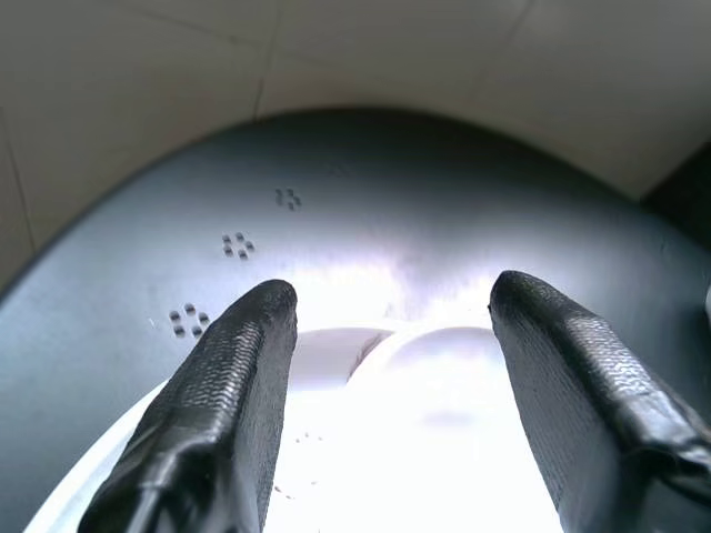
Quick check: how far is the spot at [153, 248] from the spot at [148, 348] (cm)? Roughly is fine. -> 5 centimeters
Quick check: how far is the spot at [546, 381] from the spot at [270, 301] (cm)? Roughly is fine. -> 5 centimeters
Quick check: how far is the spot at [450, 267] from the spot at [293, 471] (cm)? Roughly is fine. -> 17 centimeters
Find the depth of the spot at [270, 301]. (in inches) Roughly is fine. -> Roughly 3 inches from the viewpoint.
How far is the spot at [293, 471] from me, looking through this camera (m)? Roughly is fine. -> It's roughly 0.16 meters from the lens.
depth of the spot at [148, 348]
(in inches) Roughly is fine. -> I'd say 7 inches.
